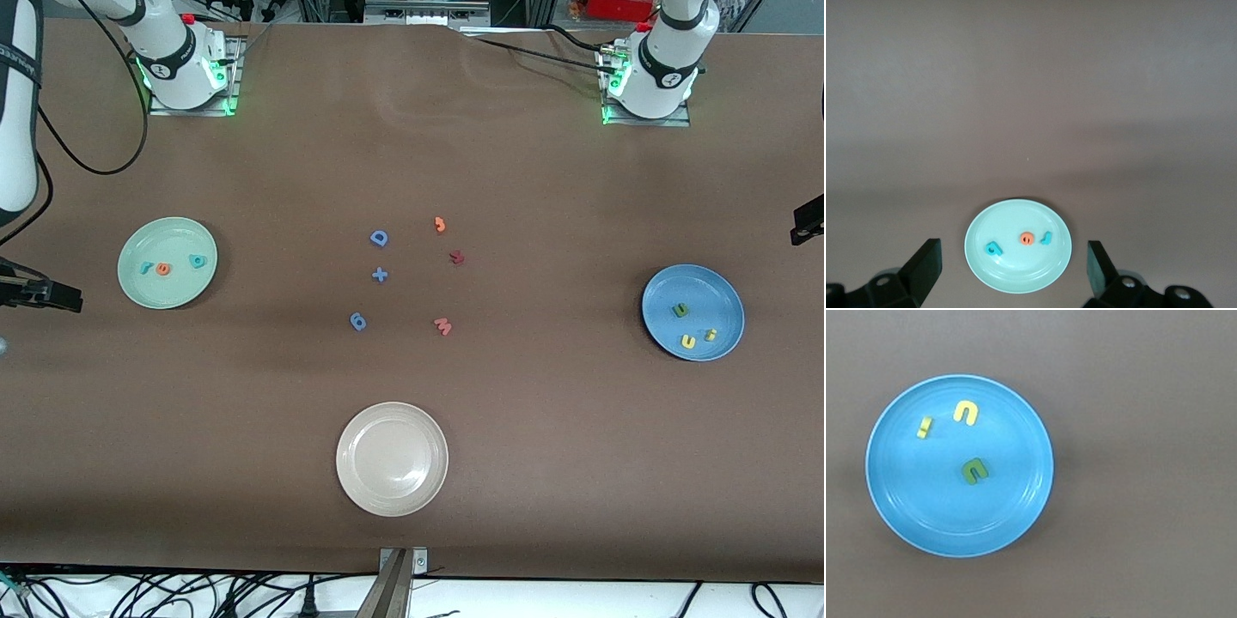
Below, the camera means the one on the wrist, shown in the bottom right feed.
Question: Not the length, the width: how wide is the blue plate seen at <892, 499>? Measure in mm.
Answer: 198 mm

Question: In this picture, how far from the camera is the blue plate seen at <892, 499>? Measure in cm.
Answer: 54.7 cm

